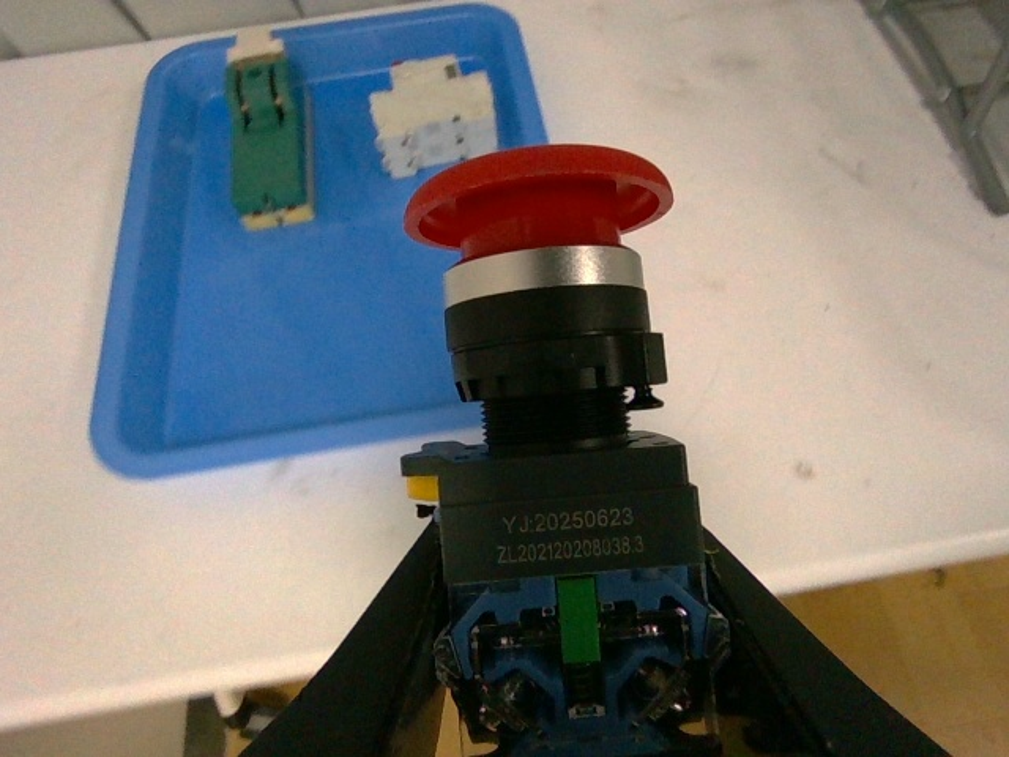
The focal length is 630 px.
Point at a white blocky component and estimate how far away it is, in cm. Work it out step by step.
Position in the image: (421, 122)
Opposite edges: (374, 123), (494, 105)
Apparent span = √((494 - 374)² + (123 - 105)²) = 121 px
Real span ≈ 7.3 cm
Depth = focal length × real span / apparent span = 630 × 7.3 / 121 = 38.0 cm
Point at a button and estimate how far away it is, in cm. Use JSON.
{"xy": [543, 395], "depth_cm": 7.8}
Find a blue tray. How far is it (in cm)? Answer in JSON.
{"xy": [207, 379], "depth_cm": 34.7}
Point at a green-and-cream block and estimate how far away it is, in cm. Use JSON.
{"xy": [267, 142], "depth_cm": 38.2}
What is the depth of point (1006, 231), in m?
0.38
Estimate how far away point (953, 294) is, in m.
0.36
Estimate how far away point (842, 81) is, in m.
0.44
